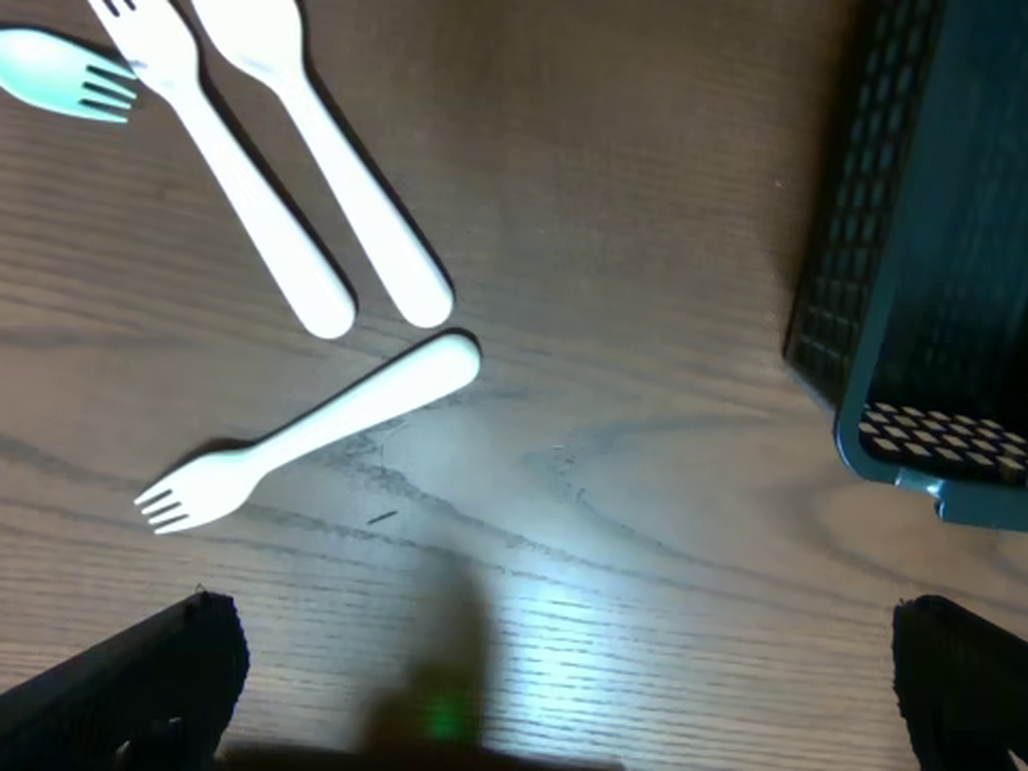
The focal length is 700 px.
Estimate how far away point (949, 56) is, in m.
0.200
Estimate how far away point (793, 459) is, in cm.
31.3
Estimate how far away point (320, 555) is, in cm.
30.7
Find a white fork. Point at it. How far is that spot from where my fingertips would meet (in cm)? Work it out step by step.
Where the fingertips would meet: pixel (551, 632), depth ≈ 9.5 cm
White fork: pixel (307, 429), depth ≈ 29.2 cm
Forward = object depth - fingertip depth = 29.2 - 9.5 = 19.7 cm
Right of the fingertips ≈ -10.4 cm
Down from the fingertips ≈ -1.6 cm
Total distance = sqrt(forward^2 + right^2 + down^2) = sqrt(19.7^2 + (-10.4)^2 + (-1.6)^2) = 22.3 cm
